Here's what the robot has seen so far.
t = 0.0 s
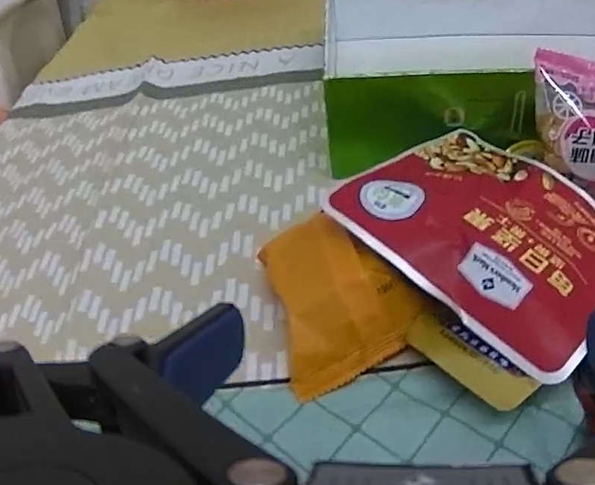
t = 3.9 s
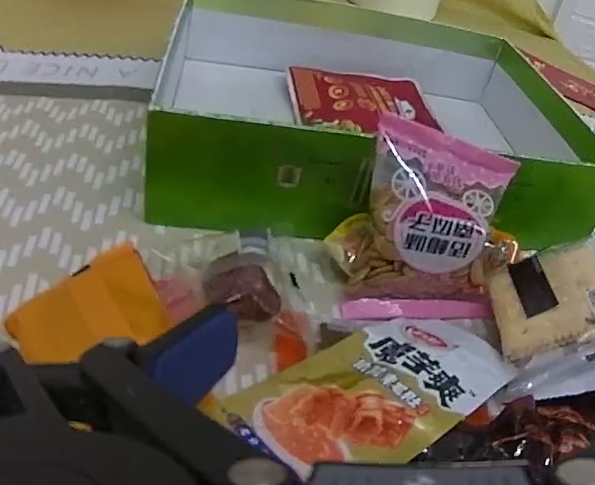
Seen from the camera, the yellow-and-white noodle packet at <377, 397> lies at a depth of 21.3 cm.
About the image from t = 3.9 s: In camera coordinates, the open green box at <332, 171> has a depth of 28.2 cm.
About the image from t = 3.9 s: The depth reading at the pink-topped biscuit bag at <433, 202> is 25.5 cm.
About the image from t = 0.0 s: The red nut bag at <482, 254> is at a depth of 22.1 cm.
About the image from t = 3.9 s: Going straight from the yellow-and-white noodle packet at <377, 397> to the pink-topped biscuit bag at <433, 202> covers 9.6 cm.
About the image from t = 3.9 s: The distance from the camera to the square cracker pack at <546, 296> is 25.2 cm.
